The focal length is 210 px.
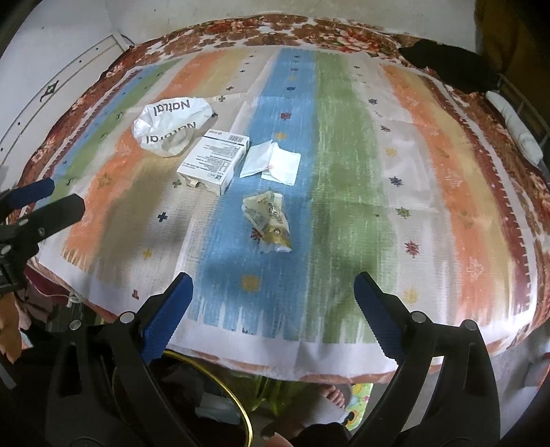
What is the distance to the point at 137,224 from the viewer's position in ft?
0.862

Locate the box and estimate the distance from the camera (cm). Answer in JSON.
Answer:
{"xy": [215, 162], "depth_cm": 27.3}

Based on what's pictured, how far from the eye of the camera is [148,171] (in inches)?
12.40

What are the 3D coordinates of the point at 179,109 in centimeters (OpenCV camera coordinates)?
(-16.0, -18.4, 30.3)

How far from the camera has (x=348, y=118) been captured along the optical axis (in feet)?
1.161

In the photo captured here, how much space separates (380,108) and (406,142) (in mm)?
114

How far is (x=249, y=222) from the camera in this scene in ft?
0.831

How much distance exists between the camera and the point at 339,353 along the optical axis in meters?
0.182

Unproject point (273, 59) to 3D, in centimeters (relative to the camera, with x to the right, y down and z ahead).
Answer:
(0.2, -47.8, 51.0)

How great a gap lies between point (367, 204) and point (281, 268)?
0.145 m

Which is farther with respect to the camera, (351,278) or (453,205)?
(453,205)

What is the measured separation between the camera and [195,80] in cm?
47.5

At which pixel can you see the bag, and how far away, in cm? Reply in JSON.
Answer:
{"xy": [172, 126], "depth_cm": 29.8}

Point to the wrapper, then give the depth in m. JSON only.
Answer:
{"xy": [270, 220], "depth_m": 0.210}

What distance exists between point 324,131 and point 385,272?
0.815 feet

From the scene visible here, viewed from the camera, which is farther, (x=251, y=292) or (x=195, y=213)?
(x=195, y=213)

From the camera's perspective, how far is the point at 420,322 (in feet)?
0.198

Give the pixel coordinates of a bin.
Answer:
[241, 406]

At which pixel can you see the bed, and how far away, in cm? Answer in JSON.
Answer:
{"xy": [447, 144], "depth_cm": 32.0}

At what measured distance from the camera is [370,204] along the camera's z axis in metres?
0.265

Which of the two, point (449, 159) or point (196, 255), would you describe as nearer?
point (196, 255)

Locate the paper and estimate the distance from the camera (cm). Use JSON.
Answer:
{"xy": [272, 163], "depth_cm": 27.7}

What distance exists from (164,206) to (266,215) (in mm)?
158
